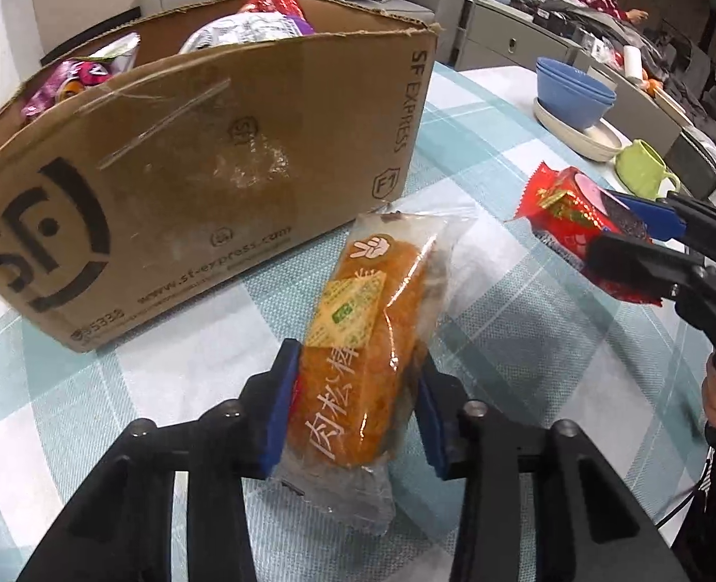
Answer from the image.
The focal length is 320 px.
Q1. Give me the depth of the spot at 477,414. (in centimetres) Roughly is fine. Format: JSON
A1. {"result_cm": 8}

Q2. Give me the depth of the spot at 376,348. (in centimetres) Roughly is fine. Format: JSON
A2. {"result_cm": 11}

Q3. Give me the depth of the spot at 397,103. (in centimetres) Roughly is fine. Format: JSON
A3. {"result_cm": 11}

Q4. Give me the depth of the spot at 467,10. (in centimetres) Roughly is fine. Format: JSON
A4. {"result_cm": 107}

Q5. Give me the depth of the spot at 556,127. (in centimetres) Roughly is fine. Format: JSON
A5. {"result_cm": 42}

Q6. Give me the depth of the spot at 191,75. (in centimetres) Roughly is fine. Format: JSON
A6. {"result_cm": 6}

